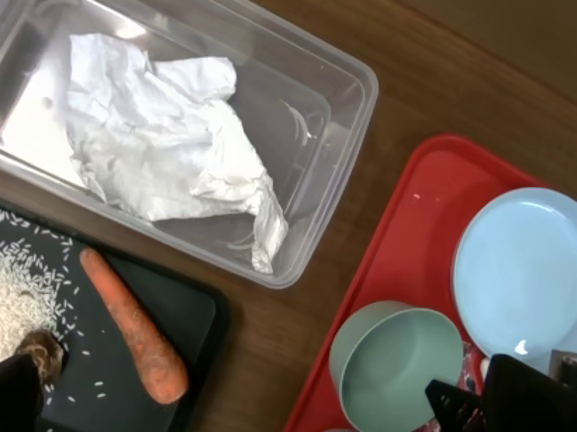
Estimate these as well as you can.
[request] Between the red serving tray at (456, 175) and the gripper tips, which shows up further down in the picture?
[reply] The gripper tips.
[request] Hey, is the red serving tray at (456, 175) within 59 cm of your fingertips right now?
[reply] Yes.
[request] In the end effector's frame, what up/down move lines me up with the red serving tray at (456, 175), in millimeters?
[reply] down by 95
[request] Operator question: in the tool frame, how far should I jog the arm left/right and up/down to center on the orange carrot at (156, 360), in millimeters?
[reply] left by 88; down by 198
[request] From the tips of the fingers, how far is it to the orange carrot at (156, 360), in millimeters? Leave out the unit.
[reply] 303
